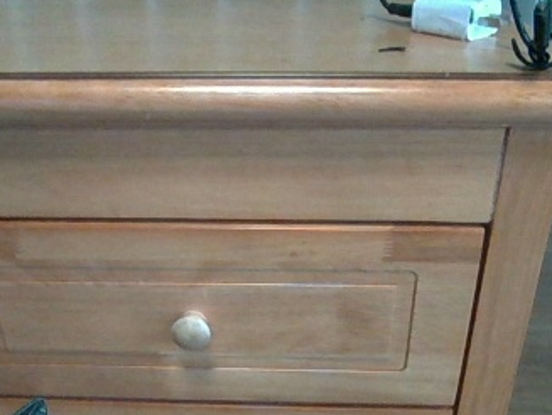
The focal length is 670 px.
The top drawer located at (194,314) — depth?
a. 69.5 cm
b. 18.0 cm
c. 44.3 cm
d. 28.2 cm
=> c
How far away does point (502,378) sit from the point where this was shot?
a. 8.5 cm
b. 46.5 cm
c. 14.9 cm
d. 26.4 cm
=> b
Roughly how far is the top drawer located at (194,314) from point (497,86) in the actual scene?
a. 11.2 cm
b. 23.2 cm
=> b
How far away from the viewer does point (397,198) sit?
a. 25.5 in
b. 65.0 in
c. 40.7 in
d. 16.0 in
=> d
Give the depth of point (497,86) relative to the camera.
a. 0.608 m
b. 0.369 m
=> b
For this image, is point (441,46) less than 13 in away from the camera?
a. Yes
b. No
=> b
